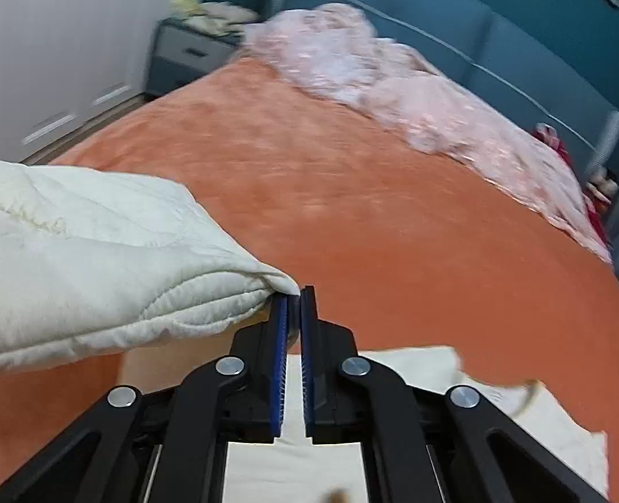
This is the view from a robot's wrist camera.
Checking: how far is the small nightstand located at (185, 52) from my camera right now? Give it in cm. Its depth is about 135.5 cm.
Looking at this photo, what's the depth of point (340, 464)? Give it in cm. Estimated at 27.6 cm.
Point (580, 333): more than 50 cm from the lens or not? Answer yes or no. yes
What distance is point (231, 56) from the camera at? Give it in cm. Roughly 133.2 cm from the viewpoint.
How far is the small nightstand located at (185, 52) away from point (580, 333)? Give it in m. I'd say 1.790 m.
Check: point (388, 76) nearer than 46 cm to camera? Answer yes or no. no
